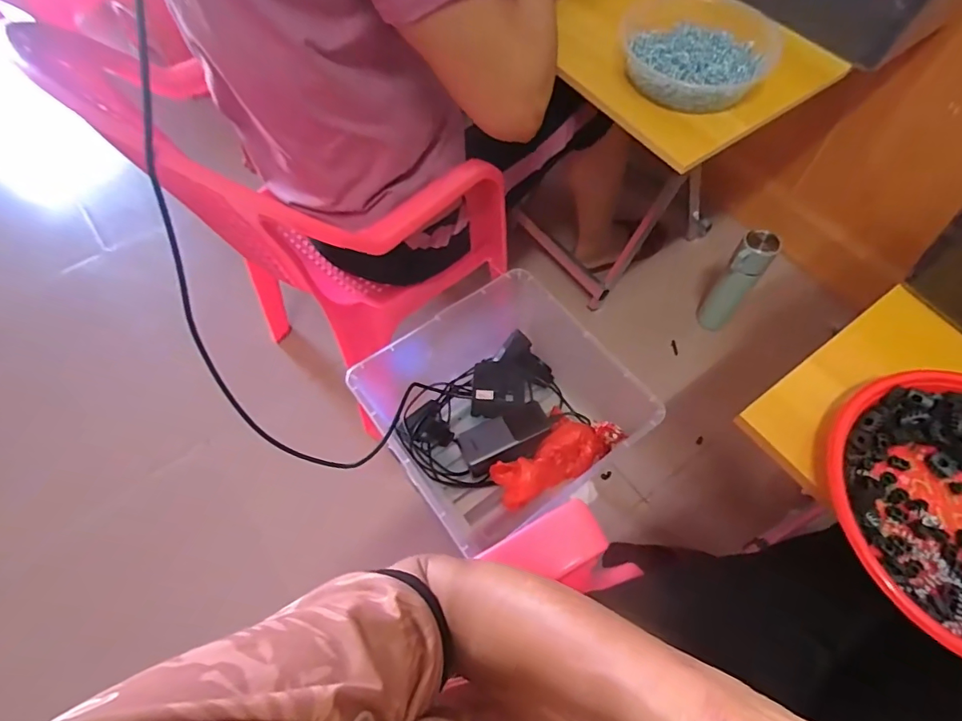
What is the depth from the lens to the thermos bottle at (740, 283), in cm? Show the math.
Edges: (771, 232), (703, 328)
True span across the view ≈ 24.2 cm
Apparent span = √((771 − 703)² + (328 − 232)²) = 118 px
Focal length ≈ 500 px
Depth = focal length × true span / apparent span = 500 × 24.2 / 118 = 102.5 cm
